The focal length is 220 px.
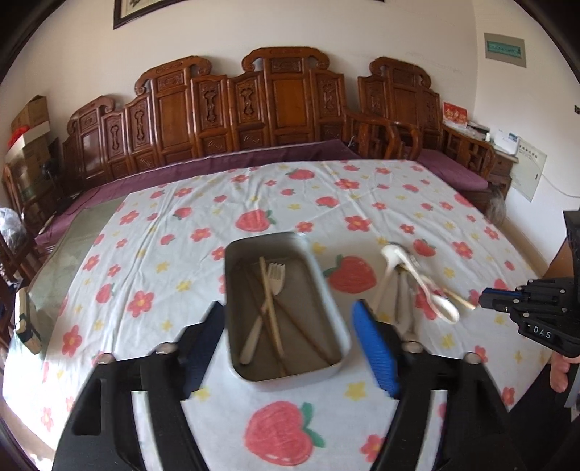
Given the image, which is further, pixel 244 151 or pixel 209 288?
pixel 244 151

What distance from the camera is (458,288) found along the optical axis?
298 millimetres

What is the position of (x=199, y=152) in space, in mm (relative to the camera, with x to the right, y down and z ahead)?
(-539, -562, 1174)

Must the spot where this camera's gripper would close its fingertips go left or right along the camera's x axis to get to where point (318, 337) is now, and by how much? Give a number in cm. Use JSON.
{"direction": "right", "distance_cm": 3.7}

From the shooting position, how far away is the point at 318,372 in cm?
18.3

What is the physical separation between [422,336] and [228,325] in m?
0.251

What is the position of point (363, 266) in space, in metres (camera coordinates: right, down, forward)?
(0.120, 0.033, 0.350)

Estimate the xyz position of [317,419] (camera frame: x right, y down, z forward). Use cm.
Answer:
(3.0, 18.5, 18.6)

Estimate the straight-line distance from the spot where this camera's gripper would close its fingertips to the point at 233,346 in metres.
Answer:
0.132

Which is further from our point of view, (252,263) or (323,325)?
(252,263)

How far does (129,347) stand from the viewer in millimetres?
241

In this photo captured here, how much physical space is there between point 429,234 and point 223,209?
1.516 ft

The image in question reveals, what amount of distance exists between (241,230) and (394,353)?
39.3 centimetres

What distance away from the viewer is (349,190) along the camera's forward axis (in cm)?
54.6

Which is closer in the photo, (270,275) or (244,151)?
(270,275)

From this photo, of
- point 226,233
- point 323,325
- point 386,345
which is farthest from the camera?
point 226,233

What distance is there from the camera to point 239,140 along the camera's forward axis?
1183 millimetres

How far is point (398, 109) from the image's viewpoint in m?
1.166

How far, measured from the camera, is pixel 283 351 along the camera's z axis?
0.250 meters

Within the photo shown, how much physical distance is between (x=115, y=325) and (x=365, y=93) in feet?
5.227

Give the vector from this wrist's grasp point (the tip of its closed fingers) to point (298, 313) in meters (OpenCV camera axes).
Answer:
(0.013, 0.055, 0.160)

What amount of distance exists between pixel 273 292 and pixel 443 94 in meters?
1.912

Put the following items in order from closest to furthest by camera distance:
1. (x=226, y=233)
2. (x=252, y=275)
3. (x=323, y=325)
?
1. (x=323, y=325)
2. (x=252, y=275)
3. (x=226, y=233)

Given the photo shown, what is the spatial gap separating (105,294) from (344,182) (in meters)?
0.630

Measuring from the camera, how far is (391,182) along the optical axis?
58.7 centimetres

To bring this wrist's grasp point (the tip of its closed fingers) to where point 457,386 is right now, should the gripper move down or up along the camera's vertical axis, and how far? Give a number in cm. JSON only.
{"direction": "down", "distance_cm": 1.9}

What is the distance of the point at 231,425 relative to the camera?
0.179 meters
